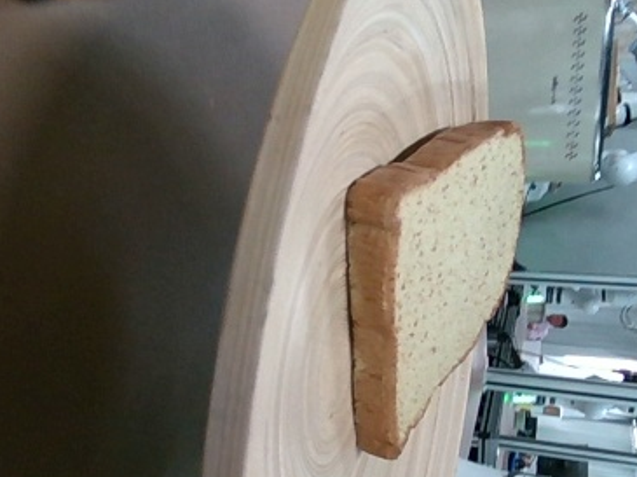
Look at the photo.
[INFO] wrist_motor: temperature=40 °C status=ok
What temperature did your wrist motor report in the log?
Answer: The wrist motor reported a temperature of 40 °C.
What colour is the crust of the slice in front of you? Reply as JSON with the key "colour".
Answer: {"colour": "brown"}
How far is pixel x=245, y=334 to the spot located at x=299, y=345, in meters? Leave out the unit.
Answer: 0.056
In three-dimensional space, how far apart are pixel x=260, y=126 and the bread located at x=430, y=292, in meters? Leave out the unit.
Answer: 0.131
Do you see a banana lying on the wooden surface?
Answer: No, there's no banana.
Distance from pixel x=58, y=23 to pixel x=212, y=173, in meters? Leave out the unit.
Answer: 0.095
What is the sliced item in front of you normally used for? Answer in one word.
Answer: Eating
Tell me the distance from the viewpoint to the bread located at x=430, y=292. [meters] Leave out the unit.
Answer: 0.210
